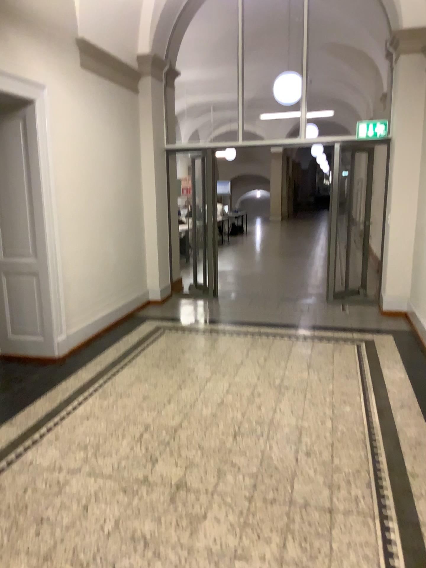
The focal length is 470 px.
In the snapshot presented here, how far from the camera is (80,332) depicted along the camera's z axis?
477 cm

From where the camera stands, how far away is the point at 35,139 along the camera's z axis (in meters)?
4.09

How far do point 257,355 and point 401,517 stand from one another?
218 centimetres

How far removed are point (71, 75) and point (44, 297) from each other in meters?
2.15

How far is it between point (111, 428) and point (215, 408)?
0.73 m

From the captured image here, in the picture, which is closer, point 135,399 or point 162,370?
point 135,399

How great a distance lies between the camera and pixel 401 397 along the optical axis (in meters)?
3.46

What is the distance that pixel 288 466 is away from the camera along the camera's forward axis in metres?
2.63

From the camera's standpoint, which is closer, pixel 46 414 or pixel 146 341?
pixel 46 414

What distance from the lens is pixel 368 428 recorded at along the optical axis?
301 centimetres

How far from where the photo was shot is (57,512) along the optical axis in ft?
7.46

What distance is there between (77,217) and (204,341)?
5.88 ft

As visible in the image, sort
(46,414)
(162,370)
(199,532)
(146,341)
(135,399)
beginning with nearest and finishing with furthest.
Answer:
(199,532) → (46,414) → (135,399) → (162,370) → (146,341)

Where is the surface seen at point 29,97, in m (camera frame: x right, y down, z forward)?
(-1.55, -1.52, 3.96)

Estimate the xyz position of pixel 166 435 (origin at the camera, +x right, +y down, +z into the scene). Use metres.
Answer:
(-0.29, 1.00, 2.98)

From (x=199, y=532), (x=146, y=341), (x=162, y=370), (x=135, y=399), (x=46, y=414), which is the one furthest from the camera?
(x=146, y=341)

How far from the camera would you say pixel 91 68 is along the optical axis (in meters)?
4.92

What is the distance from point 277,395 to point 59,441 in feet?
5.11

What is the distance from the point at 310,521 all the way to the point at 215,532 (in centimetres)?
45

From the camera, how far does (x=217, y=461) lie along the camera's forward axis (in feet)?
8.81

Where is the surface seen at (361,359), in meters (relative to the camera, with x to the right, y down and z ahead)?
(1.33, 0.72, 4.17)

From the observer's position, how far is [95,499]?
2.37m
